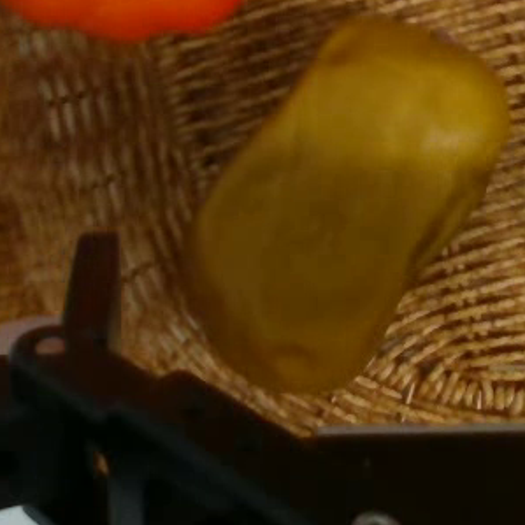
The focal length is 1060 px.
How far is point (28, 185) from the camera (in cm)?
26.2
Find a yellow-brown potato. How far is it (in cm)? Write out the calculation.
Pixel: (345, 199)
Endpoints: (229, 362), (450, 43)
Apparent size = √((450 − 229)² + (362 − 43)²) = 388 px
True size ≈ 9.0 cm
Distance = focal length × true size ÷ apparent size = 1060 × 9.0 ÷ 388 = 24.6 cm
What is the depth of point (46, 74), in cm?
28.0
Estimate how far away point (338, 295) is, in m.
0.236
